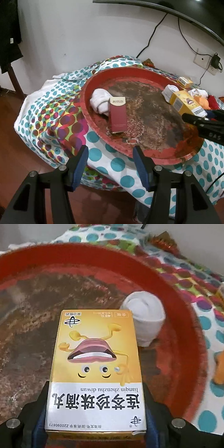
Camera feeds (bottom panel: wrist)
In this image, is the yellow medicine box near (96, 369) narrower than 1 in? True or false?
False
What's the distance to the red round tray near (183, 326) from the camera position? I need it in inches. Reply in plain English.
The range from the camera to the red round tray near (183, 326) is 8 in.
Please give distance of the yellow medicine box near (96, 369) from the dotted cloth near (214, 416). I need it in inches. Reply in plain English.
Straight-line distance, the yellow medicine box near (96, 369) to the dotted cloth near (214, 416): 6 in.
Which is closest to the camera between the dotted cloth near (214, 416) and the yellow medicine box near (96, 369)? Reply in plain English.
Of the yellow medicine box near (96, 369) and the dotted cloth near (214, 416), the one nearer the lens is the yellow medicine box.
